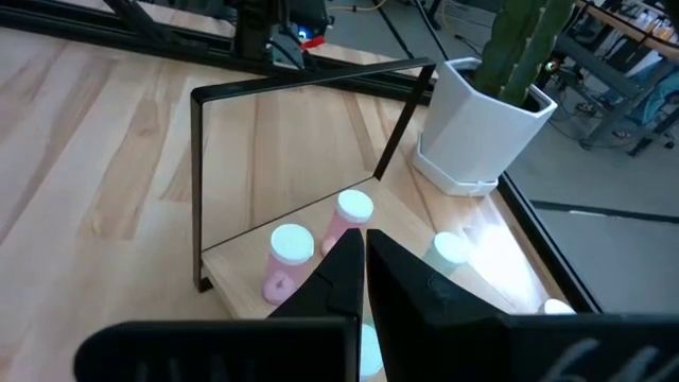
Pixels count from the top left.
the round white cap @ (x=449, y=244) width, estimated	0.027 m
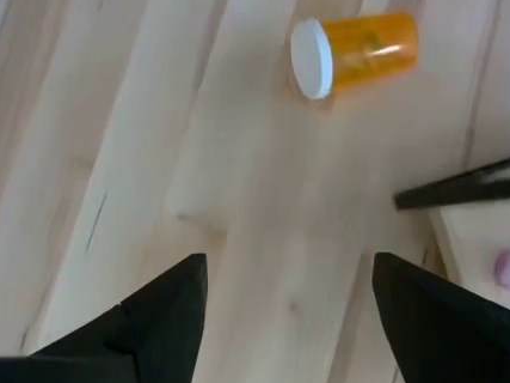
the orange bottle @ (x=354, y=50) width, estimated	0.037 m
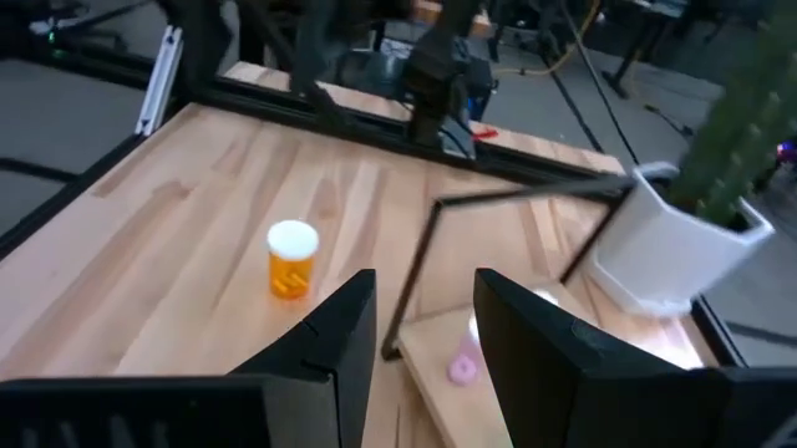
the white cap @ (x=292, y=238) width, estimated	0.044 m
